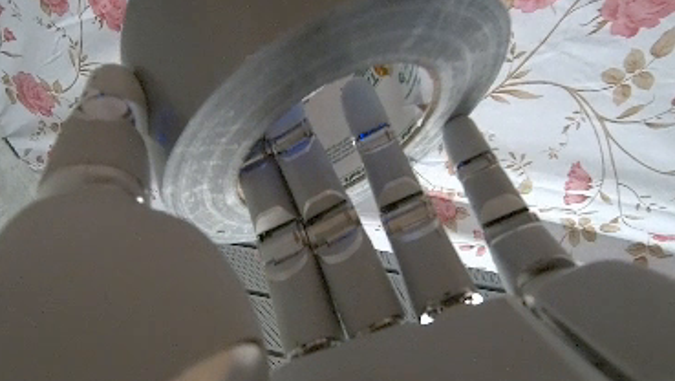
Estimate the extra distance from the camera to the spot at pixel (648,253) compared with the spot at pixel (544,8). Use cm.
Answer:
13.8 cm
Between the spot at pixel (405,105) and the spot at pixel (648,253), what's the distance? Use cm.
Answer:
56.9 cm
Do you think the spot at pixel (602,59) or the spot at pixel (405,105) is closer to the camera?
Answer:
The spot at pixel (405,105)
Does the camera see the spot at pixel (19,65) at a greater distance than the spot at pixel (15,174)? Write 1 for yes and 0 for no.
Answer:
0
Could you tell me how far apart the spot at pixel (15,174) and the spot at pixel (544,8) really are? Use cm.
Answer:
104.9 cm
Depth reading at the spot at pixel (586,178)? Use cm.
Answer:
49.3 cm
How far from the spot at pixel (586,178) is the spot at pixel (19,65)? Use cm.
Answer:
81.3 cm
